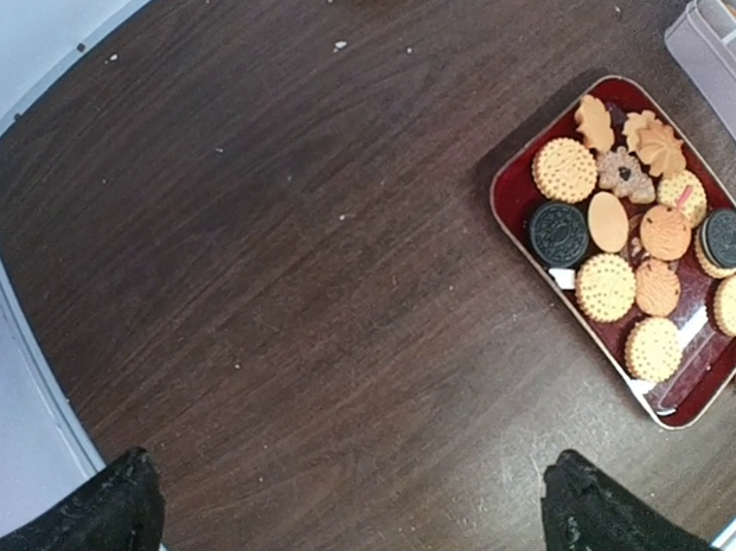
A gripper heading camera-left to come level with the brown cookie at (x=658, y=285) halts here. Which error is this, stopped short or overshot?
Overshot
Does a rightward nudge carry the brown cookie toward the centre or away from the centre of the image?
Away from the centre
